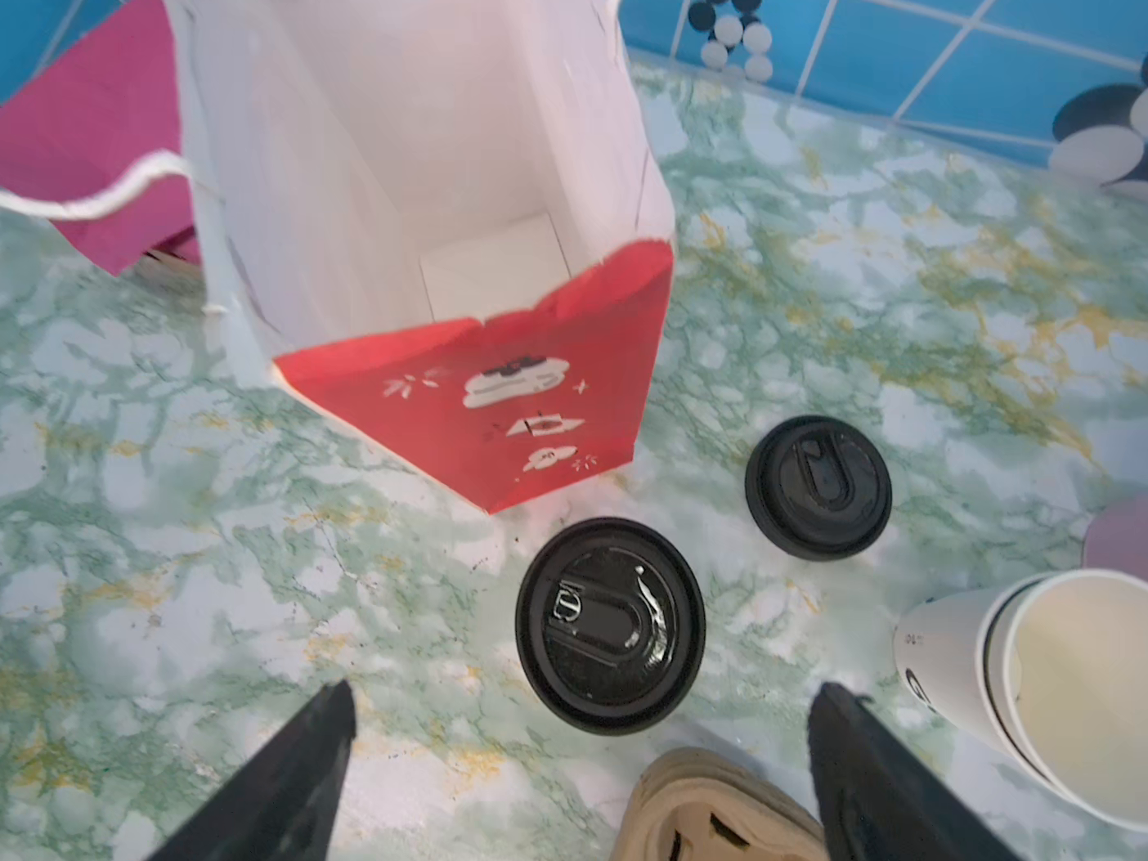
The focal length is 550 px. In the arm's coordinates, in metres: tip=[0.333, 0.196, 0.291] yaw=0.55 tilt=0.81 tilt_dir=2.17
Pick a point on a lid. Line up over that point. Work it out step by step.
Lid: at (612, 617)
Where the gripper would land: (589, 651)
Offset right in the image: about 0.011 m
Offset up in the image: about 0.013 m
Image right, in the arm's axes = (cos(yaw), sin(yaw)) = (cos(0.55), sin(0.55)) = (0.853, 0.523)
Image up, in the arm's axes = (-sin(yaw), cos(yaw)) = (-0.523, 0.853)
Move = offset right * image right + offset up * image up = 0.011 * (0.853, 0.523) + 0.013 * (-0.523, 0.853) = (0.003, 0.017) m
Goal = tip + move = (0.333, 0.196) + (0.003, 0.017) = (0.336, 0.213) m
Distance to move = sqrt(0.003^2 + 0.017^2) = 0.017 m
Lined up before the move (within 0.02 m)? 0.017 < 0.02, so yes
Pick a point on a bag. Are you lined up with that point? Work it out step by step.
Bag: at (383, 29)
Where the gripper would land: (589, 651)
Offset right in the image: about -0.102 m
Offset up in the image: about 0.280 m
Image right, in the arm's axes = (cos(yaw), sin(yaw)) = (cos(0.55), sin(0.55)) = (0.853, 0.523)
Image up, in the arm's axes = (-sin(yaw), cos(yaw)) = (-0.523, 0.853)
Move = offset right * image right + offset up * image up = -0.102 * (0.853, 0.523) + 0.280 * (-0.523, 0.853) = (-0.233, 0.185) m
Goal = tip + move = (0.333, 0.196) + (-0.233, 0.185) = (0.100, 0.381) m
Distance to move = sqrt((-0.233)^2 + 0.185^2) = 0.298 m
Lined up (within 0.02 m)? 0.298 >= 0.02, so no
